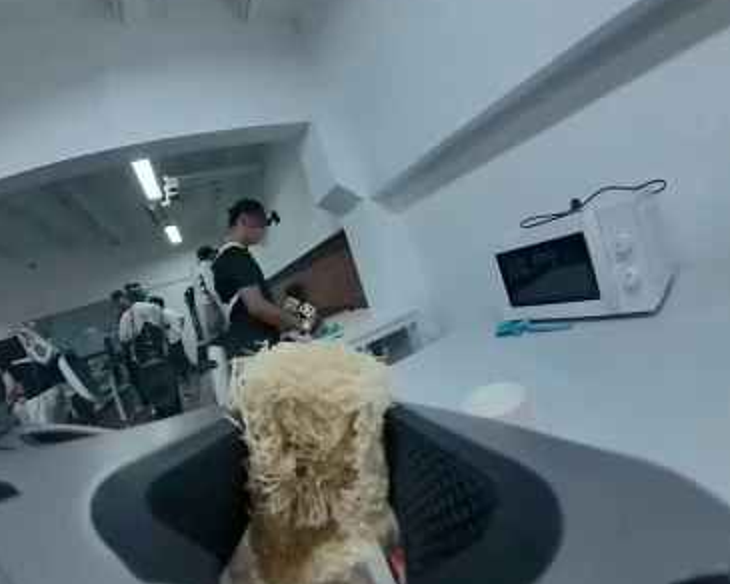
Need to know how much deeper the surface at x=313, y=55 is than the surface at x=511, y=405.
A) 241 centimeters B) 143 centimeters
B
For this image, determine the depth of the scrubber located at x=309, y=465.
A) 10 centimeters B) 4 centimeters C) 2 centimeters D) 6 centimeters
A
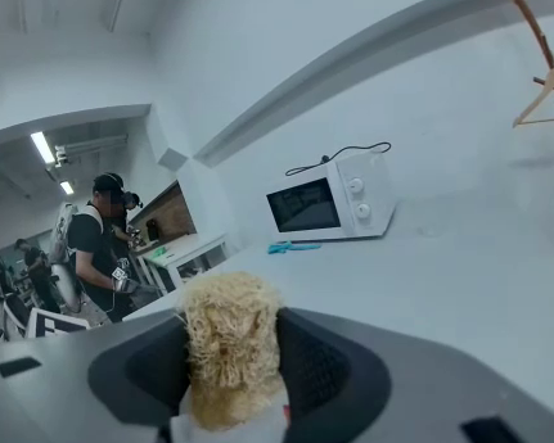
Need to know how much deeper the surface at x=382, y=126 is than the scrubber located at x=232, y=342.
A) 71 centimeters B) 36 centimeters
A
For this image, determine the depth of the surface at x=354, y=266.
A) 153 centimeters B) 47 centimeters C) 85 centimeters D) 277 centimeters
B
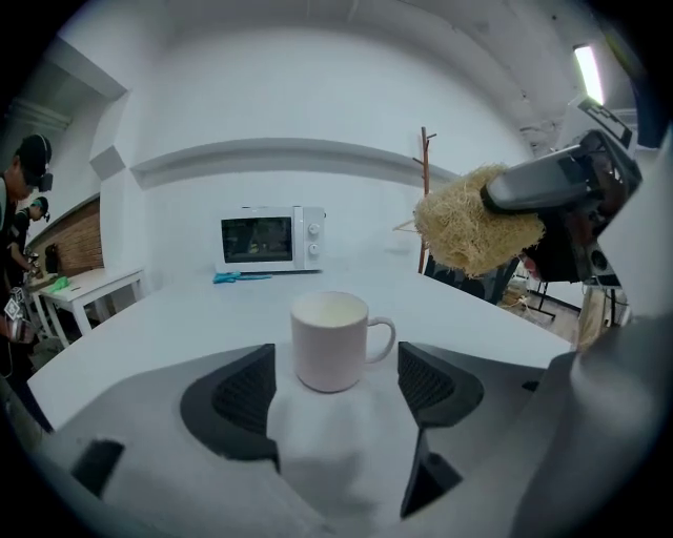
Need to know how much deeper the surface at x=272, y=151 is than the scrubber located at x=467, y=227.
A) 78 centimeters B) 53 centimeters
A
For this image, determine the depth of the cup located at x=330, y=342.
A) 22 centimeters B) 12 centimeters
B
